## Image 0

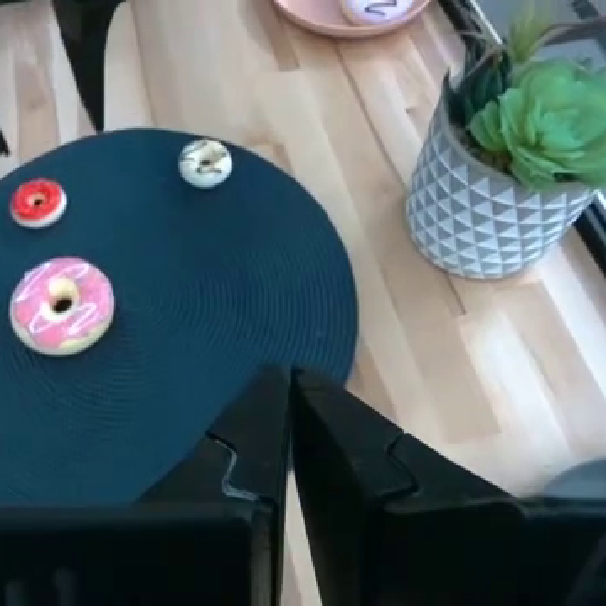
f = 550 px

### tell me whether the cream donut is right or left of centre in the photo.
left

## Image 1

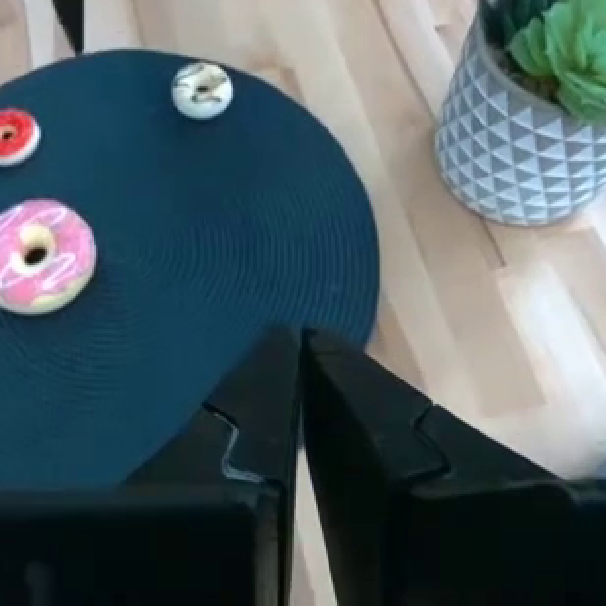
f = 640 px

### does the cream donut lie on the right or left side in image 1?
left

